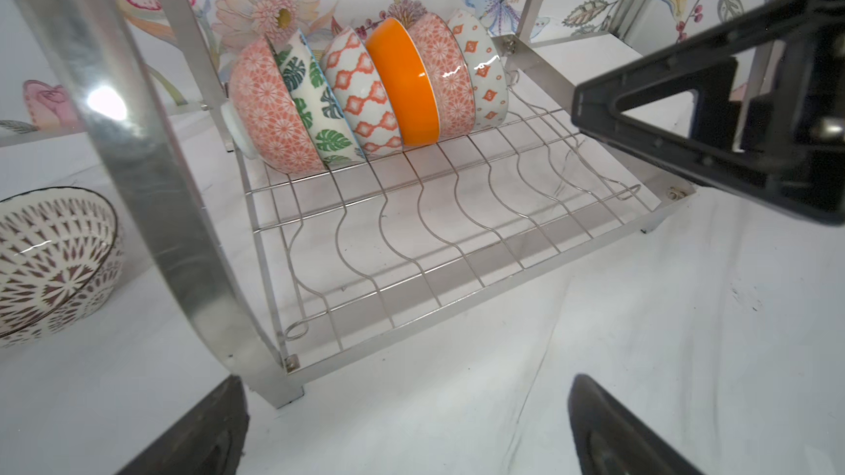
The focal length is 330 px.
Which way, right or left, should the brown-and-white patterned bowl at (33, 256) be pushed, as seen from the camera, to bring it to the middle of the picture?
right

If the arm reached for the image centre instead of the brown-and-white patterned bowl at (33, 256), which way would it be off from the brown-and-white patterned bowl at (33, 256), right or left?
right

